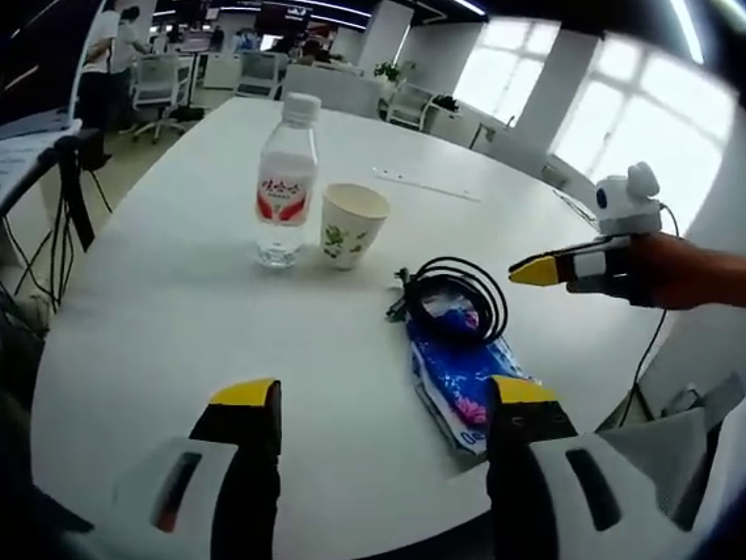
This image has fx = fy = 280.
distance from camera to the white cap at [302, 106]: 18.7 cm
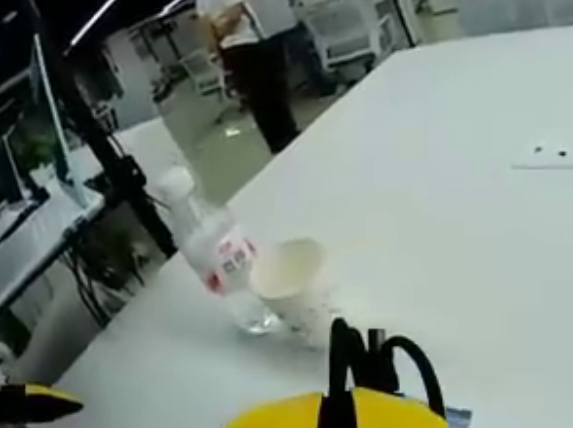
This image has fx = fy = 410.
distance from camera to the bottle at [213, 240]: 33.8 cm
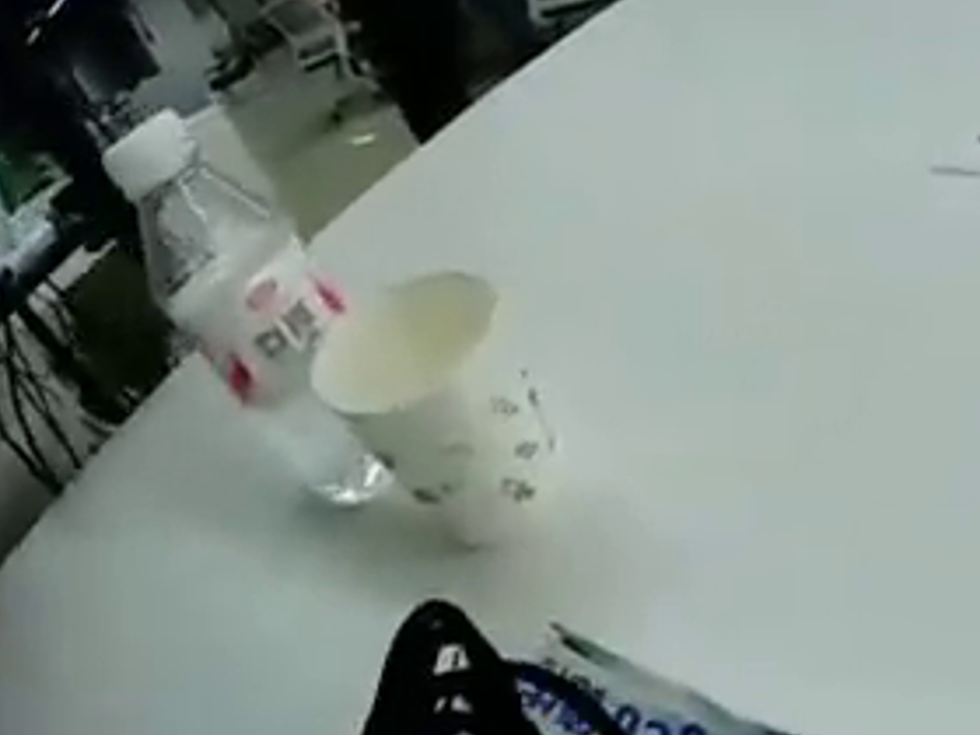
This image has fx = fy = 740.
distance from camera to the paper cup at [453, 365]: 20.9 cm
